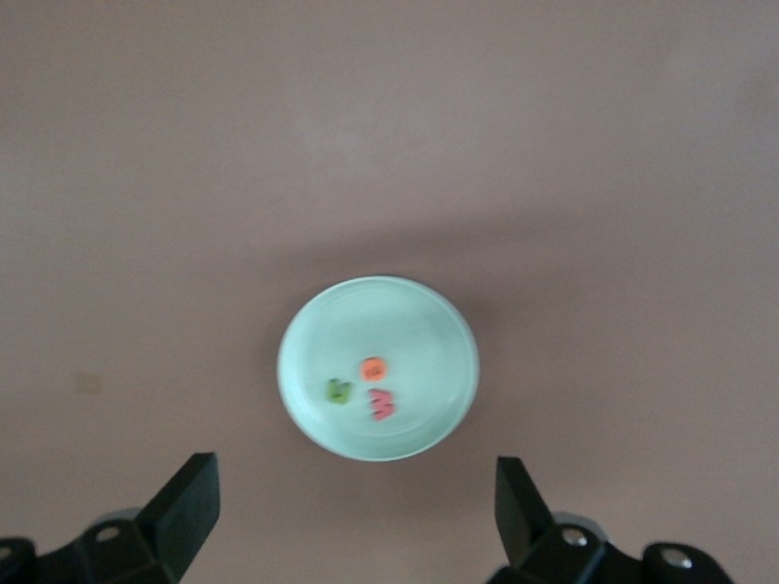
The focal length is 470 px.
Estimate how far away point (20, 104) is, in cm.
44.6
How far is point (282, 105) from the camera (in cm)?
44.4
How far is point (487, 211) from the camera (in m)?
0.464
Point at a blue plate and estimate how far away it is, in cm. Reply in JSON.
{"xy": [380, 358], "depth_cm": 49.3}
